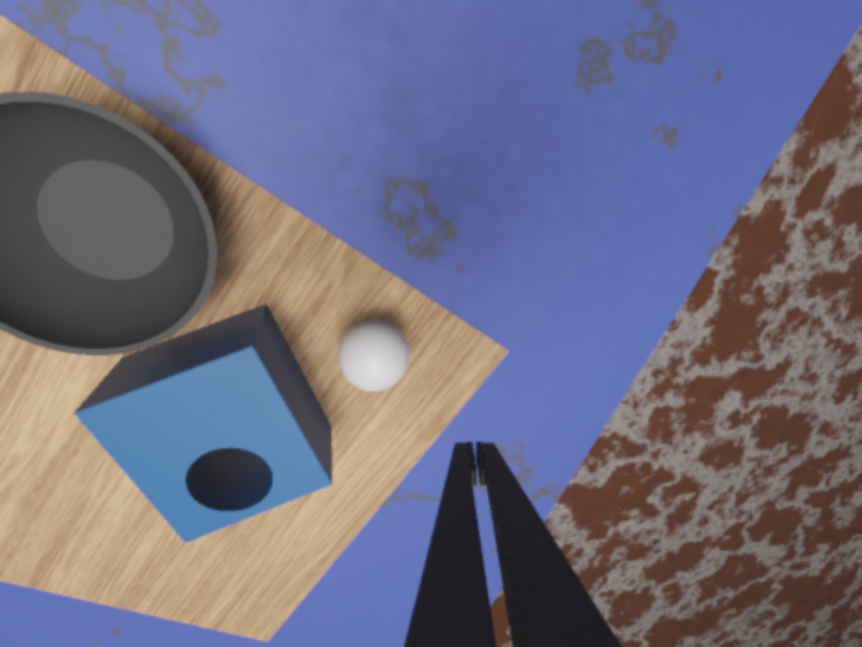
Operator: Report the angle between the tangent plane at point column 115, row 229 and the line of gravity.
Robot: 90°
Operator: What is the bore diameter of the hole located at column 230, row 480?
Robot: 4 centimetres
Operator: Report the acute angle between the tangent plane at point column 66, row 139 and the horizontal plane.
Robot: 46°
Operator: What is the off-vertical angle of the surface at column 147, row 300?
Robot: 43°
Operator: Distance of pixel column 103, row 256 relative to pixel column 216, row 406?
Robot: 9 centimetres
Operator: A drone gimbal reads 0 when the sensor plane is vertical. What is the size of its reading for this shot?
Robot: 63°
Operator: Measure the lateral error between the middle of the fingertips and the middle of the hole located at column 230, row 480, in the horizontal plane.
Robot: 12 centimetres
